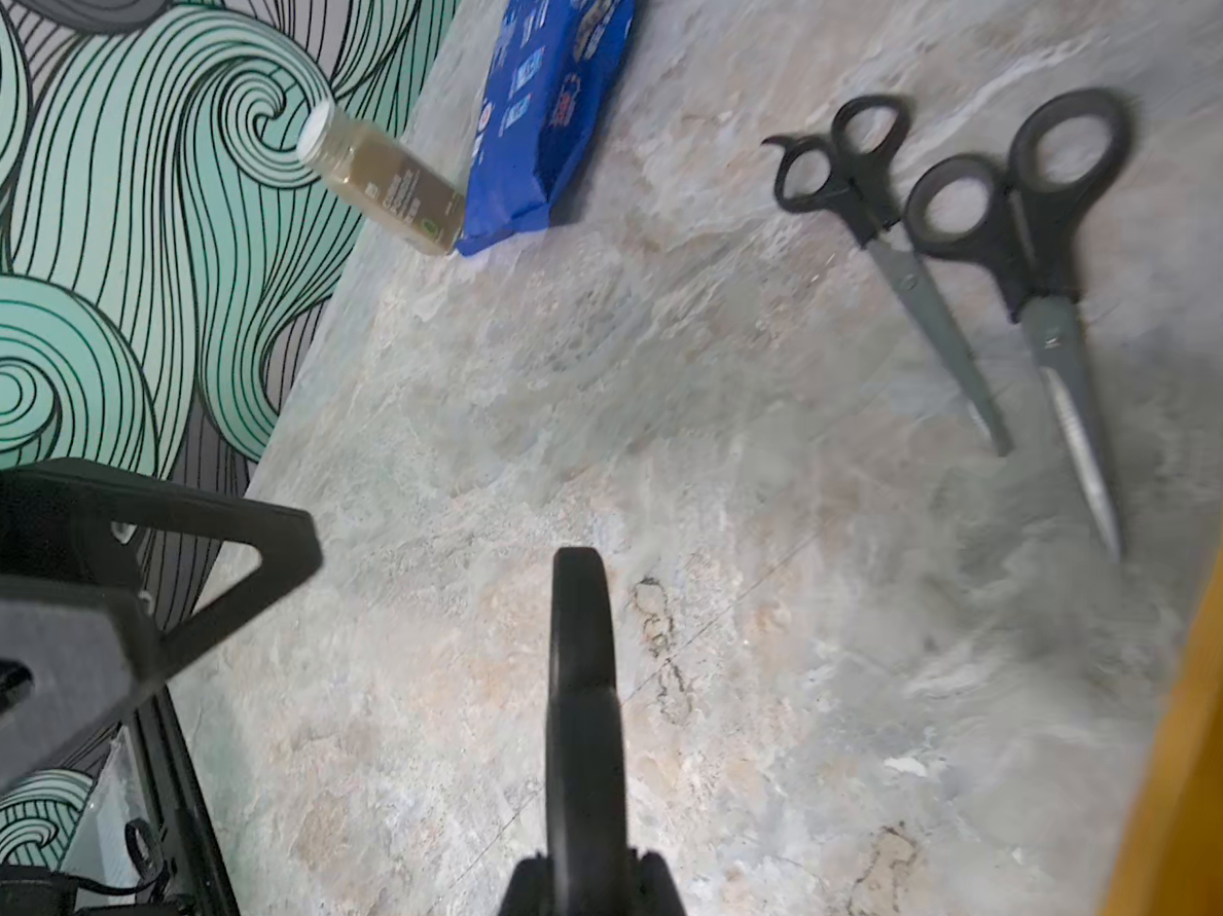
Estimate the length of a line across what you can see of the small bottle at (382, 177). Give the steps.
Real span ≈ 4.4 cm
Edges: (361, 209), (403, 147)
Span in the image = √((403 − 361)² + (209 − 147)²) = 75 px
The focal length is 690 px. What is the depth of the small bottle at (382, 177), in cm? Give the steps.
Depth = focal length × real span ÷ span in the image = 690 × 4.4 ÷ 75 = 40.5 cm
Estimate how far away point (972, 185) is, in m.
0.22
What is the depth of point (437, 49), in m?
0.64
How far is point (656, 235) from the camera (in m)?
0.32
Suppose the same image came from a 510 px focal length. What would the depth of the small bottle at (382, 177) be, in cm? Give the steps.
Depth = focal length × real span ÷ span in the image = 510 × 4.4 ÷ 75 = 29.9 cm
